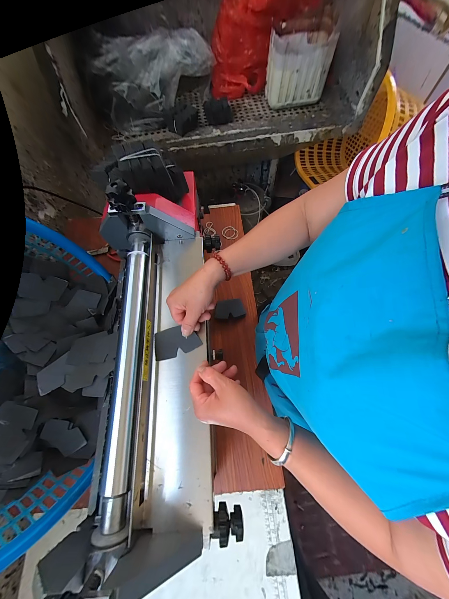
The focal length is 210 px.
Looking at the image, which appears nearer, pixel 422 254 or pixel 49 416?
pixel 422 254

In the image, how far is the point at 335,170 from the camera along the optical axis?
127.6 centimetres

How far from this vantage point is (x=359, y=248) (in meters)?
0.188

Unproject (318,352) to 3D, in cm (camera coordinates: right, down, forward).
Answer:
(8.6, 4.9, 19.2)

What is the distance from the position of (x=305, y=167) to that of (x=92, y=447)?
1.523m

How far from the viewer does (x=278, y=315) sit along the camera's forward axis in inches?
12.52

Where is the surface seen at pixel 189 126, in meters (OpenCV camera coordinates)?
(-0.128, -0.623, 0.758)

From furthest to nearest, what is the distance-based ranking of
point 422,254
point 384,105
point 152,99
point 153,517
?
1. point 384,105
2. point 152,99
3. point 153,517
4. point 422,254

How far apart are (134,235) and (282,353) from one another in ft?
1.203

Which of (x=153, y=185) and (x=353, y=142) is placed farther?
(x=353, y=142)

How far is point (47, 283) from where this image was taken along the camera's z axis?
47.0 cm

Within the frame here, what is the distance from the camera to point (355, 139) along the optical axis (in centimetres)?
114.0

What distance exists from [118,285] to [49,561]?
1.411ft

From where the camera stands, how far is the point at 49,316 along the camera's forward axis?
0.471m

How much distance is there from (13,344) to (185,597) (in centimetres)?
58.9

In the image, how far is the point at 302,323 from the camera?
22.6 cm

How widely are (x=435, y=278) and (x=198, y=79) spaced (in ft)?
3.590

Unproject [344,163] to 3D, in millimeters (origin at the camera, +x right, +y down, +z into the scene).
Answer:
(716, -812, 1250)

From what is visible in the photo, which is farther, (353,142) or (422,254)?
(353,142)

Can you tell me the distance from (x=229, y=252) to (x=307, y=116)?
0.786 meters

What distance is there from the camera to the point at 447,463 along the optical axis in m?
0.123

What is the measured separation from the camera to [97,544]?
257 millimetres

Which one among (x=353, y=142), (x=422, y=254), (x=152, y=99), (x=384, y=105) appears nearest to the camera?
(x=422, y=254)
